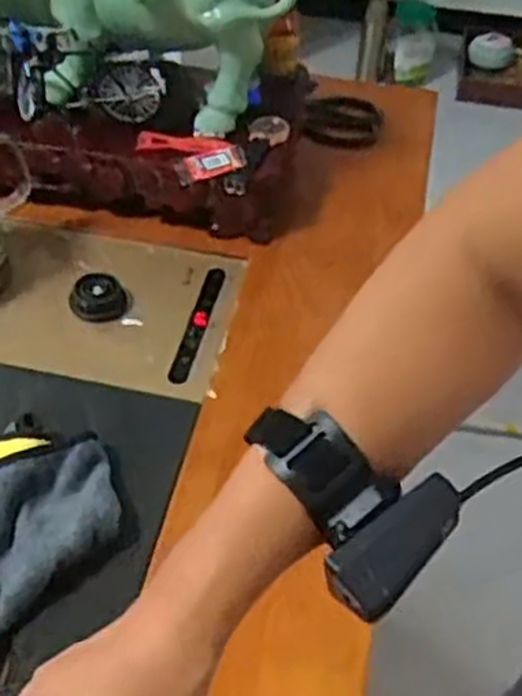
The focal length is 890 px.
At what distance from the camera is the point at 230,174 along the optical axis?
866 millimetres

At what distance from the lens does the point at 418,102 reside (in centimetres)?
112.5

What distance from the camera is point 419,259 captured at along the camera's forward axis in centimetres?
41.0

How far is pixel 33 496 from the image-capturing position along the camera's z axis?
0.64 meters

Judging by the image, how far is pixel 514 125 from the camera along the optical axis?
2.63 meters

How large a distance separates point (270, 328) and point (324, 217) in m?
0.20

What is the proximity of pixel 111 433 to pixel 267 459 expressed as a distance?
33.9 centimetres

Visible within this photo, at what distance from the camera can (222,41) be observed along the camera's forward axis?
84.8cm

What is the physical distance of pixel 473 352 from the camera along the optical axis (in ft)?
1.36

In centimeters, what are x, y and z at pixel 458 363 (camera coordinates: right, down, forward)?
(8.9, 0.8, 41.6)

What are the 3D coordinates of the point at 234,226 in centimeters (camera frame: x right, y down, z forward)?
(-2.9, -12.4, 92.2)

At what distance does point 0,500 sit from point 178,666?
0.958 feet

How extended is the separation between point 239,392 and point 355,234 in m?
0.30

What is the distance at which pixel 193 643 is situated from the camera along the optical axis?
14.92 inches

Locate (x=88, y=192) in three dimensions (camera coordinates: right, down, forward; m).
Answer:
(-0.181, -0.161, 0.920)

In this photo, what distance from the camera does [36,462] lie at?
0.66 m

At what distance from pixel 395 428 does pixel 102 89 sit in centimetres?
59.2

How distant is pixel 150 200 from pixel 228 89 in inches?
5.26
